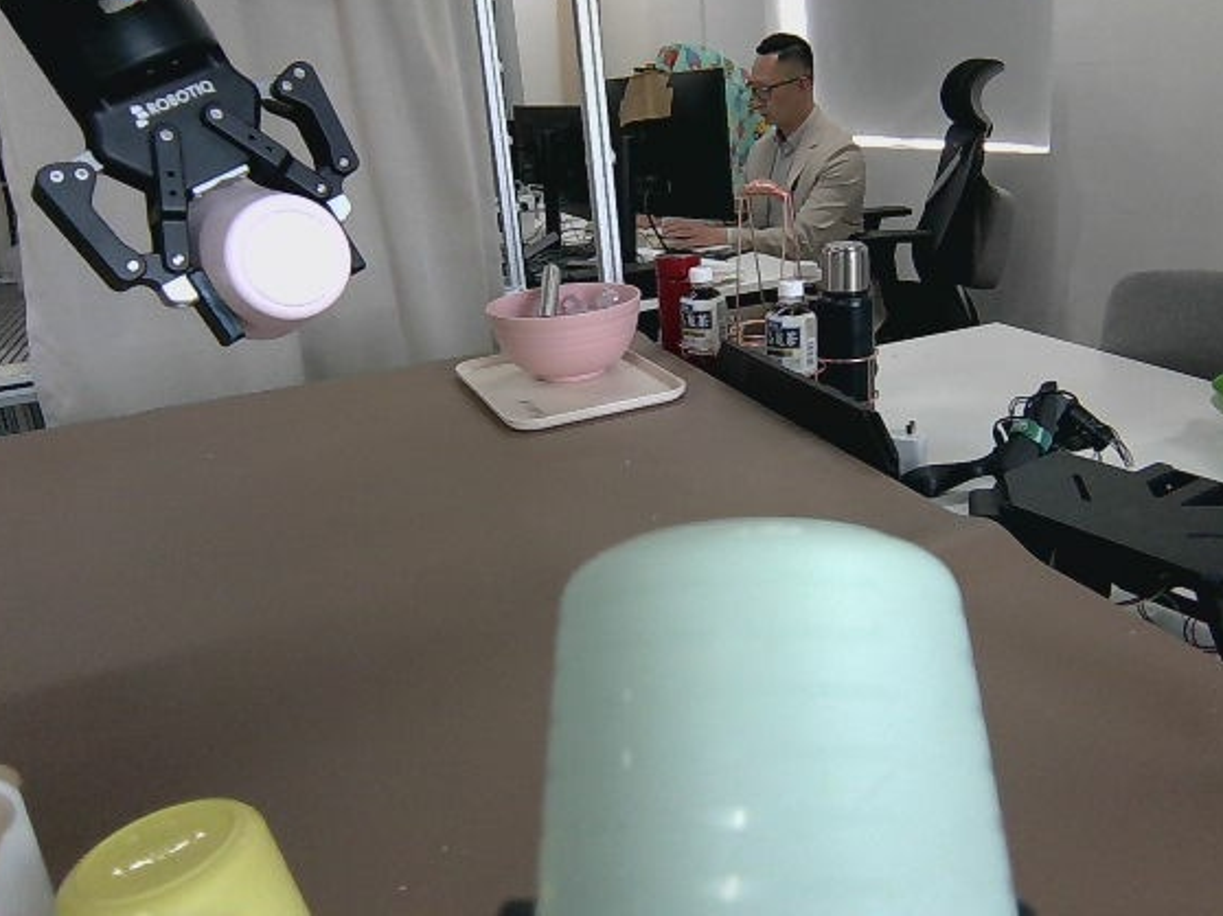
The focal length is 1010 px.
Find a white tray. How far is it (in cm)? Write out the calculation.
Location: (529, 402)
Opposite edges: (477, 393), (685, 387)
Apparent span = √((685 - 477)² + (393 - 387)²) = 208 px
Physical span ≈ 26.1 cm
Depth = focal length × physical span / apparent span = 1010 × 26.1 / 208 = 126.7 cm
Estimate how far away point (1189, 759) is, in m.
0.523
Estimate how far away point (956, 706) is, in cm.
10.8
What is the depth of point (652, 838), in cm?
10.1
